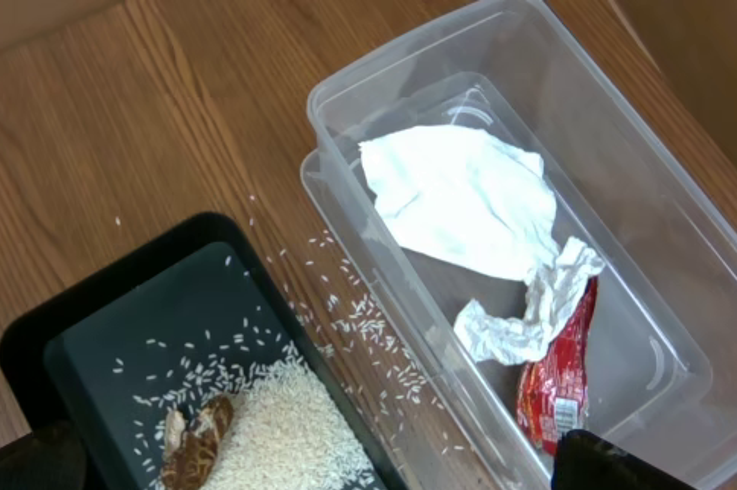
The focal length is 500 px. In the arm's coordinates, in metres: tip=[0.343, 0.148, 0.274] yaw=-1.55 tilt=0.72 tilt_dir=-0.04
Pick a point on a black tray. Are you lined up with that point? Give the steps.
Black tray: at (131, 306)
Going straight down, the gripper lands at: (298, 419)
Error right in the image ≈ -0.130 m
Error up in the image ≈ 0.083 m
Image right, in the arm's axes = (cos(yaw), sin(yaw)) = (cos(-1.55), sin(-1.55)) = (0.021, -1.000)
Image up, in the arm's axes = (-sin(yaw), cos(yaw)) = (1.000, 0.021)
Move = error right · image right + error up · image up = -0.130 · (0.021, -1.000) + 0.083 · (1.000, 0.021) = (0.080, 0.132) m
Target = tip + move = (0.343, 0.148) + (0.080, 0.132) = (0.423, 0.280) m
Length of the move = √(0.080² + 0.132²) = 0.154 m
Lined up (within 0.02 m)? 0.154 ≥ 0.02, so no
